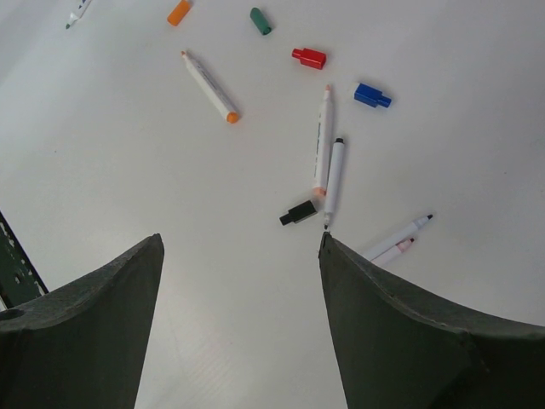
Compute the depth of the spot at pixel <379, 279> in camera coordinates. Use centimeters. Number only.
10.5
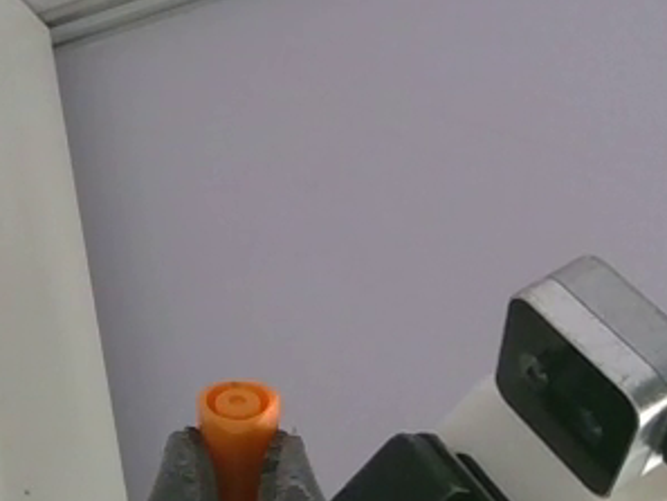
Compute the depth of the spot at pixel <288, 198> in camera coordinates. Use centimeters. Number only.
85.6
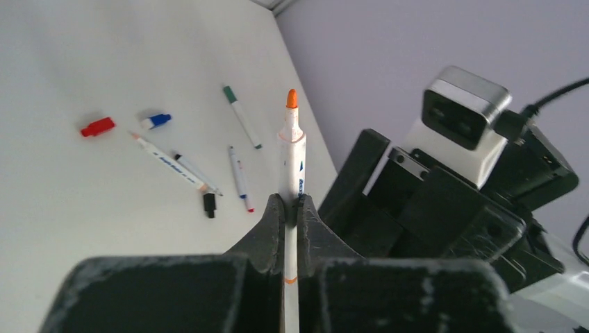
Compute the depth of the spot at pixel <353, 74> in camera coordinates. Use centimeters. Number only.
74.7
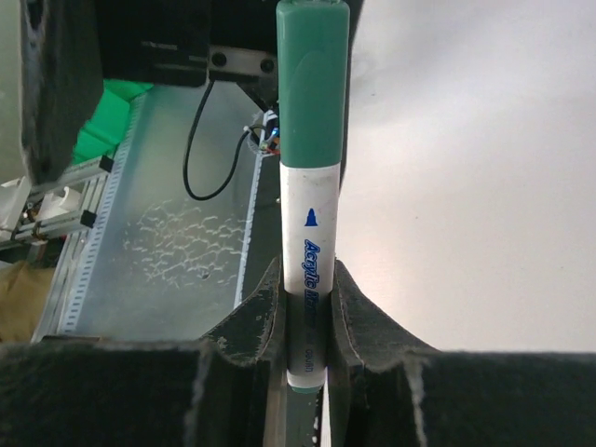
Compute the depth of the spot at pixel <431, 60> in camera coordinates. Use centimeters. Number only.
51.0
